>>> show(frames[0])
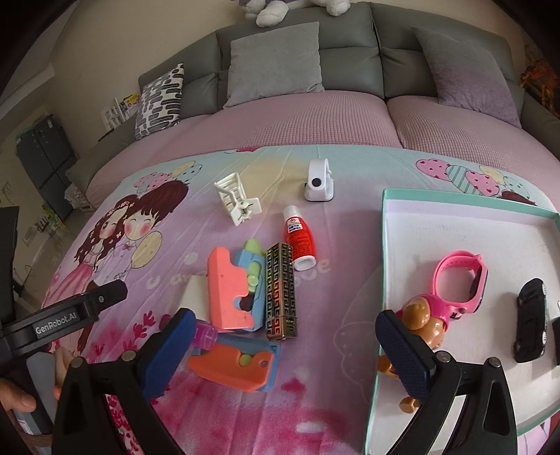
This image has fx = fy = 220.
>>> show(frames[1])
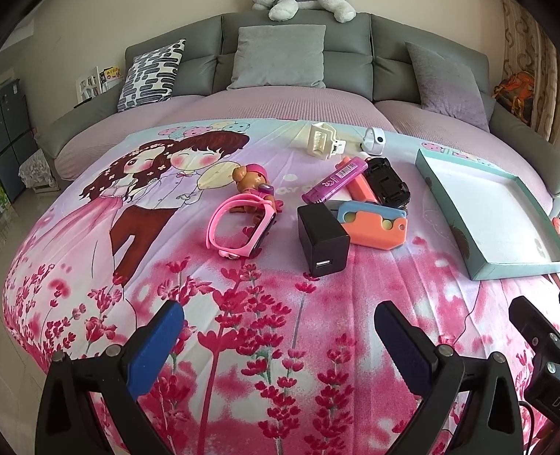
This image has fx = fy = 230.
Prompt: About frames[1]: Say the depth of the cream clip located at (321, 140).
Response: 319 mm

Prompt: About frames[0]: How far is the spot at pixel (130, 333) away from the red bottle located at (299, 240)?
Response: 214 mm

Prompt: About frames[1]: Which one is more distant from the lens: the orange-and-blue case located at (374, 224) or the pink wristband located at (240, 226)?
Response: the pink wristband

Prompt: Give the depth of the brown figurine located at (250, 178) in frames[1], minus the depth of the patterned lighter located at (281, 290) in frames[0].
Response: 81 mm

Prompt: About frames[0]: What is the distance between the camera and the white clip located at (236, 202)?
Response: 223 mm

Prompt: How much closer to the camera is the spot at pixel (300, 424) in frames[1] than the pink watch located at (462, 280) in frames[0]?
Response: 42 mm

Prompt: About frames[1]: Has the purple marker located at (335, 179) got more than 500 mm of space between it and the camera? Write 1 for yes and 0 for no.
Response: 0

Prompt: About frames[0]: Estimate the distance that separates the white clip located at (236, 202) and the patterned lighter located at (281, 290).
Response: 113 mm

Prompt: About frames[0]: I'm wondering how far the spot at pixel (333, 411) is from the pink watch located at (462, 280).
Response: 151 mm

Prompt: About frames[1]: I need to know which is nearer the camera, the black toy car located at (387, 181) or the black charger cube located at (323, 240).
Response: the black charger cube

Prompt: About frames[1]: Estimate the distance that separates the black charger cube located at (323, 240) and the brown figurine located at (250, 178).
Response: 120 mm

